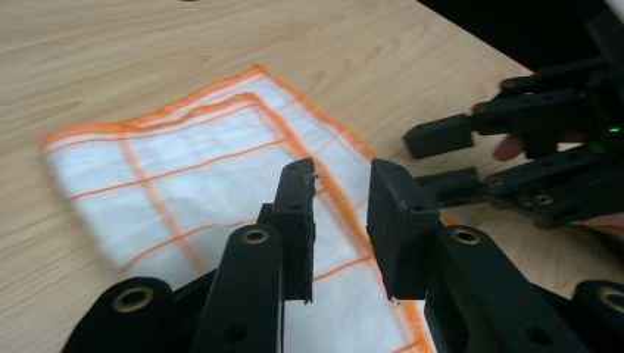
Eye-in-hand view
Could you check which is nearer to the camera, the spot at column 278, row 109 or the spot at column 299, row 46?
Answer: The spot at column 278, row 109 is nearer the lens.
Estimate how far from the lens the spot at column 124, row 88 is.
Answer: Close to 0.217 m.
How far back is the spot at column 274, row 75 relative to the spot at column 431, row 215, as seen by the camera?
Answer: Approximately 0.182 m.
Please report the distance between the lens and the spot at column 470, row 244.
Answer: The spot at column 470, row 244 sits about 0.068 m away.
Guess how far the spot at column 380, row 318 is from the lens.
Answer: Estimated at 0.160 m.
